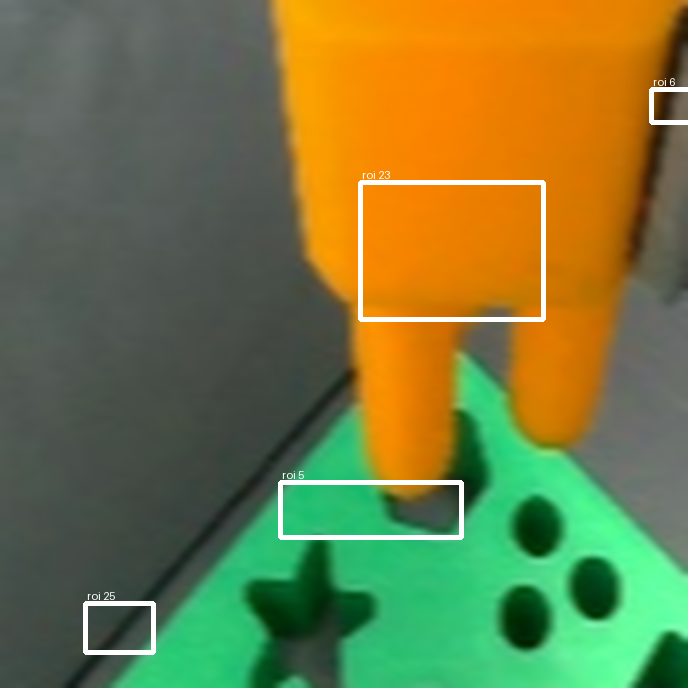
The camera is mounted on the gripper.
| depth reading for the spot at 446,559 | 0.39 m |
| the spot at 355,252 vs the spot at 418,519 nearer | The spot at 355,252 |
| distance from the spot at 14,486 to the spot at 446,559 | 0.19 m |
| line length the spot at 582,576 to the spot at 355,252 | 0.29 m |
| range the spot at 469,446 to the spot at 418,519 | 0.04 m |
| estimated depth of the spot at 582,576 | 0.39 m |
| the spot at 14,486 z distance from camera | 0.42 m |
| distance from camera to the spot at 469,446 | 0.43 m |
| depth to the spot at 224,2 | 0.44 m |
